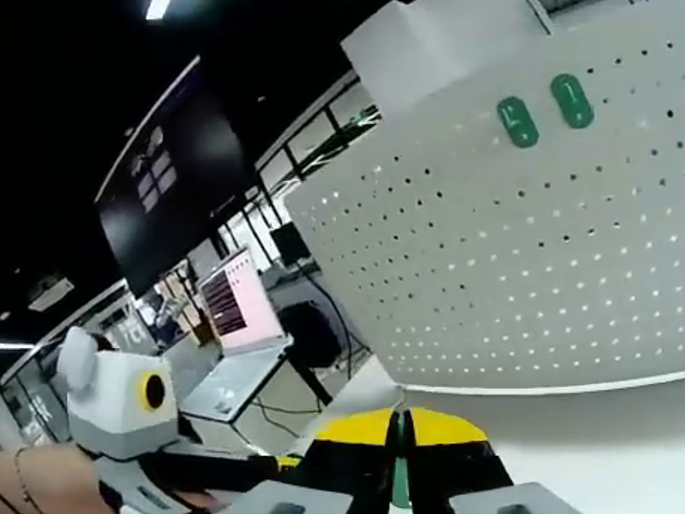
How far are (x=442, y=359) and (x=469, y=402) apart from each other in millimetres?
78

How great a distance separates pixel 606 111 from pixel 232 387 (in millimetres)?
793

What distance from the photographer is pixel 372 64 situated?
253.7 cm

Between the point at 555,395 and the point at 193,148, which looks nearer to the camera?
the point at 555,395

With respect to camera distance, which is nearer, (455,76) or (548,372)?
(548,372)

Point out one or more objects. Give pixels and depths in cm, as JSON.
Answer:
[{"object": "pegboard", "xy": [618, 238], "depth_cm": 19.1}]

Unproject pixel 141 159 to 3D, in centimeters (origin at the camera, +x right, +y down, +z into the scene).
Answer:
(-51.5, -23.9, 64.7)

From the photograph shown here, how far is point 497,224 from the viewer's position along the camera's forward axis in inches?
10.56

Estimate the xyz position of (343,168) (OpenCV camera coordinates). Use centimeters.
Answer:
(0.0, -10.4, 36.2)

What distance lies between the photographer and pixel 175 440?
0.591 ft

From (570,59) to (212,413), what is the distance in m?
0.788

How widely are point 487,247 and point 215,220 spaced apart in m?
0.541

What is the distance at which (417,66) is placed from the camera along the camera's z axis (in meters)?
2.325

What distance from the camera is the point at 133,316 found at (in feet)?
15.138

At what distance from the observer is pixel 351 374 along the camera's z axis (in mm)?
2454

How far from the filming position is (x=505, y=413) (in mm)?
329

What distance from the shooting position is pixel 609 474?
160mm

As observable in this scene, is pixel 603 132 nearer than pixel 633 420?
Yes
